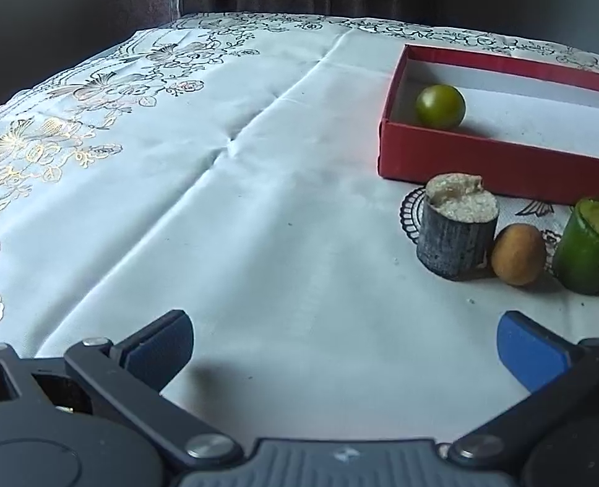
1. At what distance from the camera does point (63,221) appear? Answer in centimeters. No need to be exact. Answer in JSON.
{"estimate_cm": 23}
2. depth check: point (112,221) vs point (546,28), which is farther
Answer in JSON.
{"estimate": "point (546,28)"}
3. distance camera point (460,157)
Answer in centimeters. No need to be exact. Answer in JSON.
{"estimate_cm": 23}
